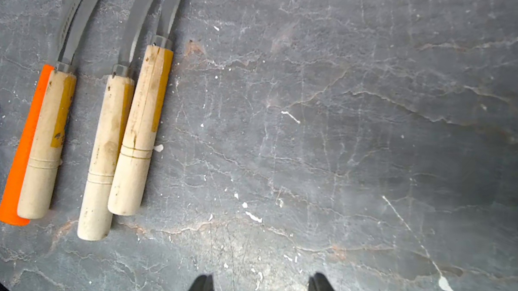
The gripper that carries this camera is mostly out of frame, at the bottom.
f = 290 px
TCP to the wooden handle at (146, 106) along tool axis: 146mm
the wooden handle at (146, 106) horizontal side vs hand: Left
